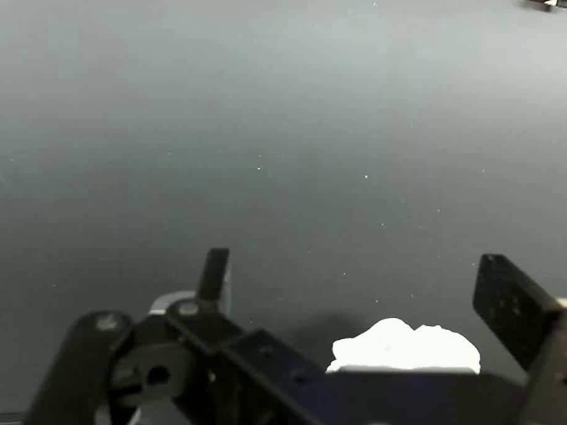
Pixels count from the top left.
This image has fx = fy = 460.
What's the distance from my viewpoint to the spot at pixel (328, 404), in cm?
7.5 cm
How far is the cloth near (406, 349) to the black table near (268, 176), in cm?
22.5 cm
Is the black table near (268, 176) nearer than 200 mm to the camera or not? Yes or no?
No
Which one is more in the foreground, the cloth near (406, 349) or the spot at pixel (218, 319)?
The spot at pixel (218, 319)
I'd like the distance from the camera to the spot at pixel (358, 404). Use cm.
7.6 cm
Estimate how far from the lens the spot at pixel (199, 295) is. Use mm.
126 mm
